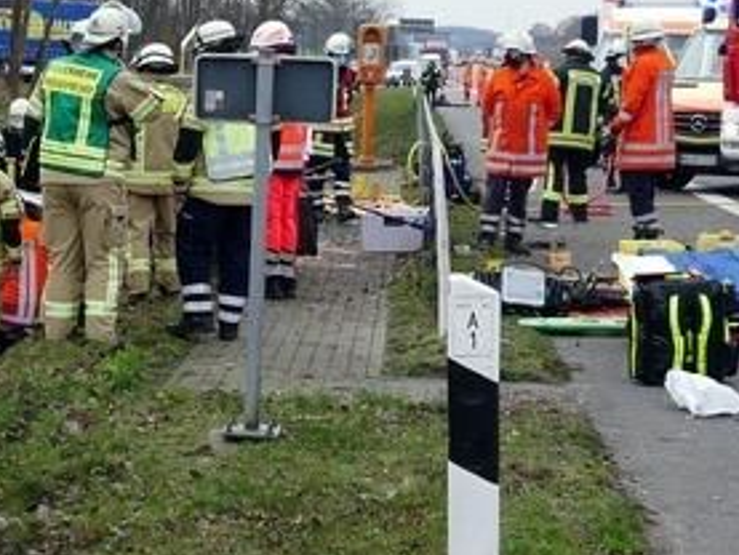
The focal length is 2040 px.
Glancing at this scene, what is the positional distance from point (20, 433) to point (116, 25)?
3.34 metres

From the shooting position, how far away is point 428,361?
440 inches

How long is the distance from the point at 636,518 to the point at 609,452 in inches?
56.7

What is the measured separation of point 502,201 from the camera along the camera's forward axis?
16.8 metres

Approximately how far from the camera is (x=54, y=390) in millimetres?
10067

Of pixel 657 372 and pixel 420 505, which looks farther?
pixel 657 372

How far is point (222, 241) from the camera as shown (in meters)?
11.9

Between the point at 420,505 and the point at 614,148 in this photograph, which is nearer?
the point at 420,505

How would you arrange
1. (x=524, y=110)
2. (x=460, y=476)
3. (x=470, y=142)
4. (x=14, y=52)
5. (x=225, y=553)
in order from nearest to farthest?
1. (x=460, y=476)
2. (x=225, y=553)
3. (x=524, y=110)
4. (x=470, y=142)
5. (x=14, y=52)

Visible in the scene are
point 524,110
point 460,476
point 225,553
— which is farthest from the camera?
point 524,110

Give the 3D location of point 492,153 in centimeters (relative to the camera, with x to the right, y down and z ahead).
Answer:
(100, -101, 1654)

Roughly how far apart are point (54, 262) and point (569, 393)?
3.20 metres

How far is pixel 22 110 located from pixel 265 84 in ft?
19.8

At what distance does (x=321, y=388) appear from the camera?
10.4m

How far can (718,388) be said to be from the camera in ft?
34.2

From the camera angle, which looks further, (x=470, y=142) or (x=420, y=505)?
(x=470, y=142)

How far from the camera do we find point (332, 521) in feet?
24.2

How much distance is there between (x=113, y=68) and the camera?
1161 centimetres

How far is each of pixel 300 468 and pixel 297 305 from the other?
5.62 metres

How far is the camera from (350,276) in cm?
1557

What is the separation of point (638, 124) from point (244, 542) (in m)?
10.8

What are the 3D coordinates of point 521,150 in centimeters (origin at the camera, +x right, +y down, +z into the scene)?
(123, -103, 1653)

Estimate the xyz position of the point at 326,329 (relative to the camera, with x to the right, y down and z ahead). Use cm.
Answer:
(-26, 32, 1270)
